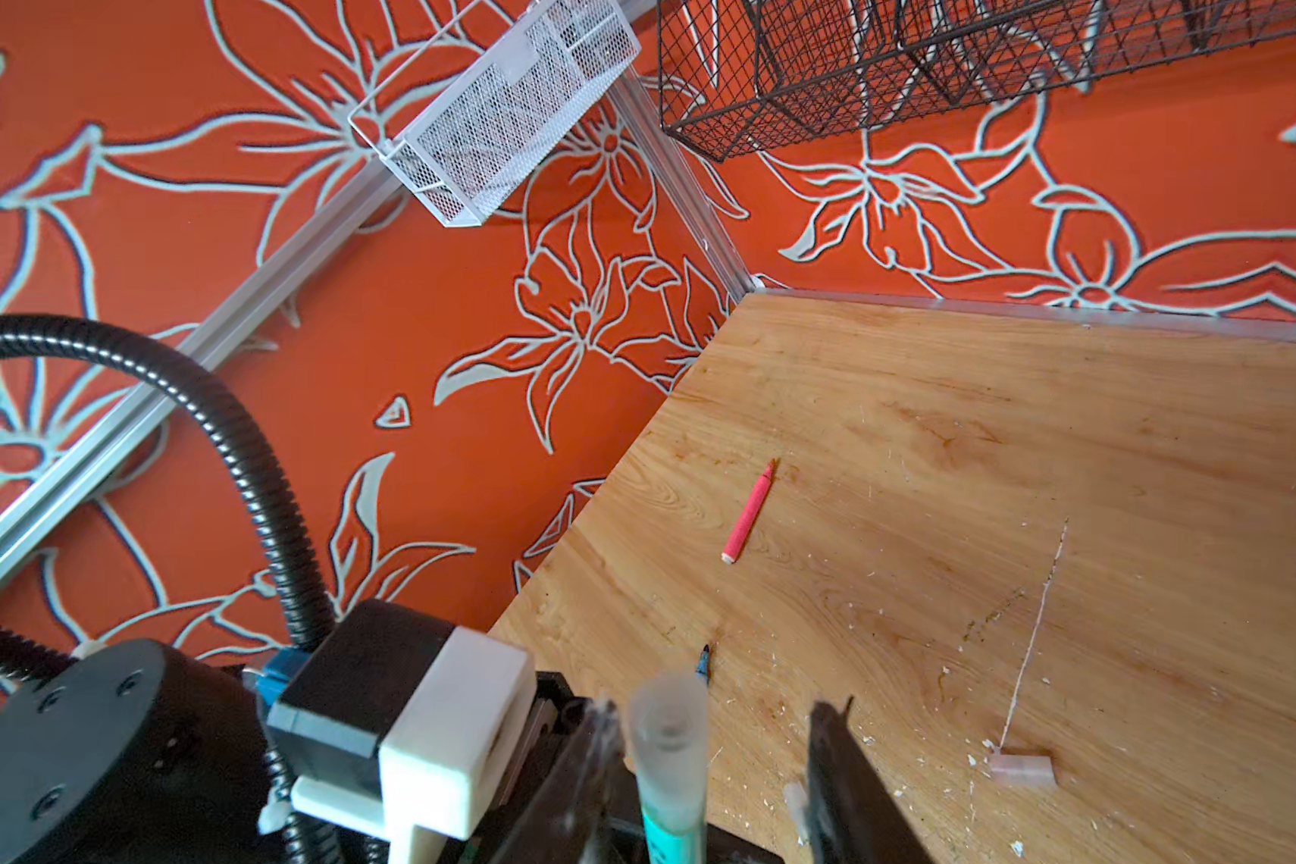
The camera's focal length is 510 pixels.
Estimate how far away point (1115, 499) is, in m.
0.382
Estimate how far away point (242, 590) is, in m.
0.561
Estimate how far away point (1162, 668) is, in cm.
31.6
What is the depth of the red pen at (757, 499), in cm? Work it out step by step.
Physical span ≈ 12.5 cm
Edges: (727, 563), (776, 459)
Span in pixels = √((776 - 727)² + (563 - 459)²) = 115 px
Distance from the camera = focal length × physical span / span in pixels = 510 × 12.5 / 115 = 55.4 cm
